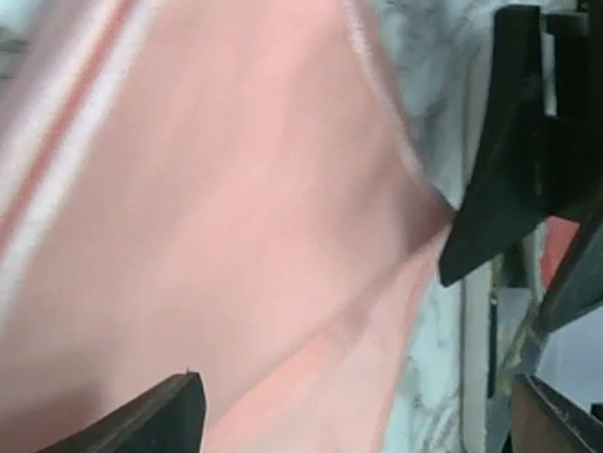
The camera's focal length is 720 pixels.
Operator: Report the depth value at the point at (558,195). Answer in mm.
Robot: 337 millimeters, roughly.
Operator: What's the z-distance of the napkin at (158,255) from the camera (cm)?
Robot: Depth: 18.2 centimeters.
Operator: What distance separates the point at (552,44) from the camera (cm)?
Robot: 31.9 centimeters, roughly.
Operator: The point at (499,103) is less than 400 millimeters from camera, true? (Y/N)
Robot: Y
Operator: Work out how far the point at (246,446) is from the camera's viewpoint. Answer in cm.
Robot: I'd estimate 22.4 centimeters.
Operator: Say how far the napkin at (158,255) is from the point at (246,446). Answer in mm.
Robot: 77 millimeters
